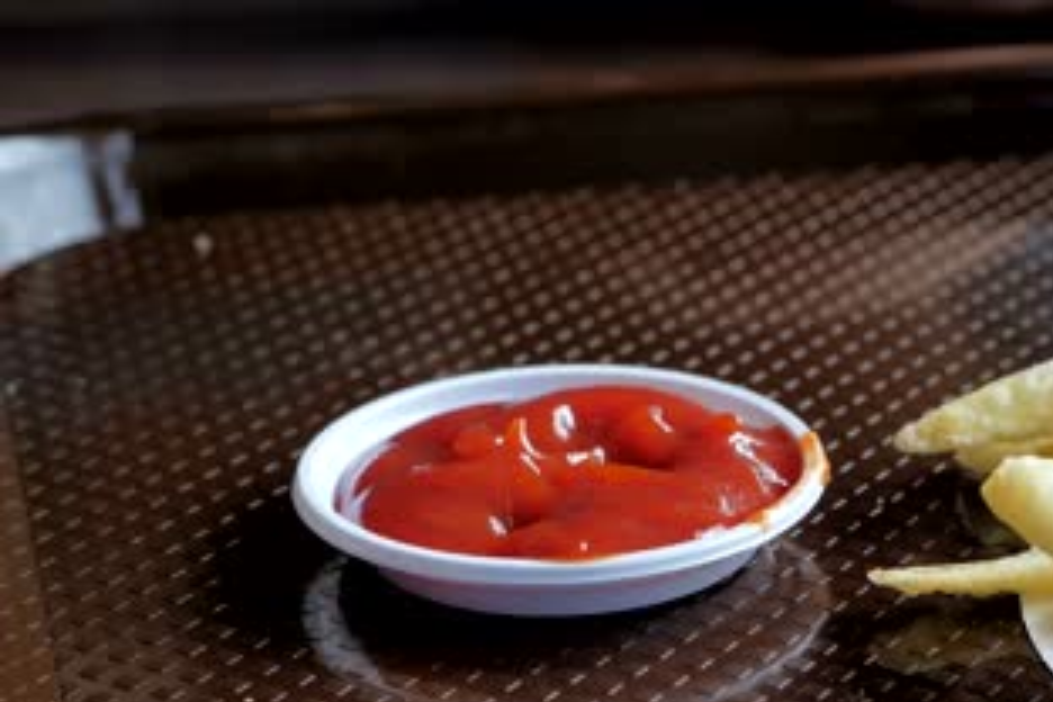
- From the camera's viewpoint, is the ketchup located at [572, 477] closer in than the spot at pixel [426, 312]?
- yes
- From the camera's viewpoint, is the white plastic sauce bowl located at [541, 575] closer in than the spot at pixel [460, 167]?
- yes
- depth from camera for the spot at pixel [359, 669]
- 0.49 metres
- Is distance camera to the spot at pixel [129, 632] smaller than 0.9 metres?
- yes
